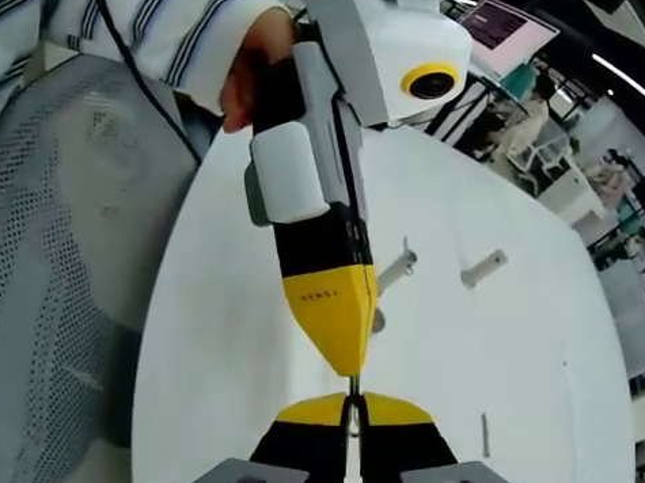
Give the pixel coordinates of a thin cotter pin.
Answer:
(353, 390)

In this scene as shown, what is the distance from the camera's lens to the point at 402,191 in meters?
0.392

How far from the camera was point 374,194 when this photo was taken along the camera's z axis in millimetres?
360

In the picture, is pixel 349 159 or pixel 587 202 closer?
pixel 349 159

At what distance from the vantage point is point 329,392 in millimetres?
203

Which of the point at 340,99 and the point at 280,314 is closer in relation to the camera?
the point at 340,99

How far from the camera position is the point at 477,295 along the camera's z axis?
33.1 cm

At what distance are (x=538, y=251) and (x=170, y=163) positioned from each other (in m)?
0.664

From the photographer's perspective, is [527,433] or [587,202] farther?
[587,202]

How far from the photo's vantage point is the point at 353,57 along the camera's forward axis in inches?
3.78

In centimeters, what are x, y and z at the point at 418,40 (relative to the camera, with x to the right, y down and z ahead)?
(3.6, -8.2, 9.0)

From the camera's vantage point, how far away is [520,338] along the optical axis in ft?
1.044

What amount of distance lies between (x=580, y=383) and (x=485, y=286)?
32.3cm

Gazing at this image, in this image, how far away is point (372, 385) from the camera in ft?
0.712

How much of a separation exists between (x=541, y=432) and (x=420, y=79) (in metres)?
0.429

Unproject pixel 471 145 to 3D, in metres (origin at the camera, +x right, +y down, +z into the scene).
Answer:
(1.217, -0.828, 2.074)

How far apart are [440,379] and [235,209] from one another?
26.2 centimetres

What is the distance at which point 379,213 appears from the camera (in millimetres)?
343
